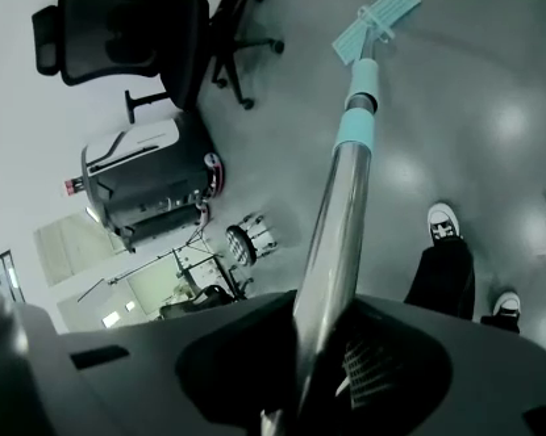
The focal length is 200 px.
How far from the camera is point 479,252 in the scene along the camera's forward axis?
471mm

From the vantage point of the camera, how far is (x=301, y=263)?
1.328 meters

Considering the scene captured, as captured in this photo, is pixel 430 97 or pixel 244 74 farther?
pixel 244 74

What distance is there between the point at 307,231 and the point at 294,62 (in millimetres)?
902

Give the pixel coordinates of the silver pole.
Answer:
(338, 217)

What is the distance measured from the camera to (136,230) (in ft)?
6.584

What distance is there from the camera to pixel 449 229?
492 millimetres

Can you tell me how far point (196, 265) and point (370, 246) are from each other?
2.677m

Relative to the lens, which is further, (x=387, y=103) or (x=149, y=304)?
(x=149, y=304)

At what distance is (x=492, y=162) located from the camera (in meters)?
0.352

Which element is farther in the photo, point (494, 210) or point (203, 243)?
point (203, 243)

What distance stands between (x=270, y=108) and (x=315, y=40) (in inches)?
16.79

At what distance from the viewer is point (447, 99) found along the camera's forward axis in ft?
1.268

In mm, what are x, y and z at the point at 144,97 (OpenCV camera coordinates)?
(-695, -585, 867)

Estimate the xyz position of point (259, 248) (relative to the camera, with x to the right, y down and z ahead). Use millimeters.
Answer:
(-109, 250, 1636)

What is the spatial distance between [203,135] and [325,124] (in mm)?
1237

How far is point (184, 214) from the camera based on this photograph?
7.637ft

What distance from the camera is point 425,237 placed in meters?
0.620
